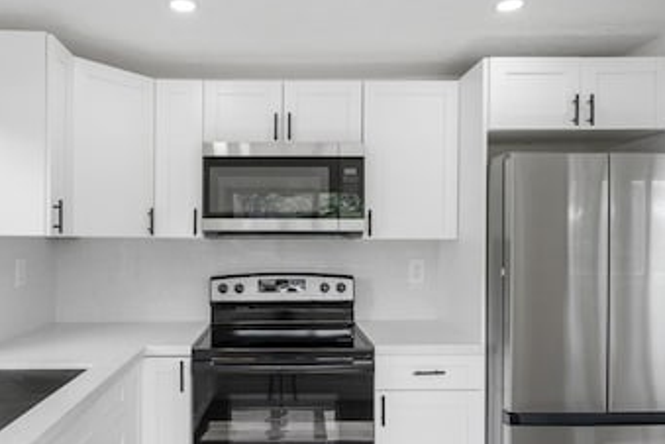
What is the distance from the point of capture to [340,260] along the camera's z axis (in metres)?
3.17

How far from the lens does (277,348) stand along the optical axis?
2.50m

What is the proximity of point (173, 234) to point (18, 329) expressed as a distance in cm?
87

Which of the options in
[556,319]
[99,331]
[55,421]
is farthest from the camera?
[99,331]

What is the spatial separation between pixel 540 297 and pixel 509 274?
0.49 ft

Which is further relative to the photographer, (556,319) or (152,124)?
(152,124)

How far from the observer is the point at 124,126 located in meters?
2.68

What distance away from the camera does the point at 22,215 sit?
2224 millimetres

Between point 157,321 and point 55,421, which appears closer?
point 55,421

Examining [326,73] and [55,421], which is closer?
[55,421]

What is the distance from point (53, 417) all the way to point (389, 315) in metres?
2.07

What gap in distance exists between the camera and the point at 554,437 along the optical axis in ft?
7.67

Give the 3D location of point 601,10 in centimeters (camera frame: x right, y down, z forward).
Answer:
(109, -86, 246)

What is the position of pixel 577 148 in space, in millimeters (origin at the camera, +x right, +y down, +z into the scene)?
(1266, -381, 3101)

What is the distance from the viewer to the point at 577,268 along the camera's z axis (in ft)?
7.73

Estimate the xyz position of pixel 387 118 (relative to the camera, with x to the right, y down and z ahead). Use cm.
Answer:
(26, -51, 289)

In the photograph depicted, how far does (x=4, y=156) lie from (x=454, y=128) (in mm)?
2091

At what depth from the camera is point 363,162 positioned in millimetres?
2796

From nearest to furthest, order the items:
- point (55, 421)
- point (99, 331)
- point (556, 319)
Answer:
1. point (55, 421)
2. point (556, 319)
3. point (99, 331)

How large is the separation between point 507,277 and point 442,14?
1.13 meters

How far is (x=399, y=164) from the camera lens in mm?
2884

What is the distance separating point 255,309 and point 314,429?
0.77m

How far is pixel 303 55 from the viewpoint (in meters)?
2.90
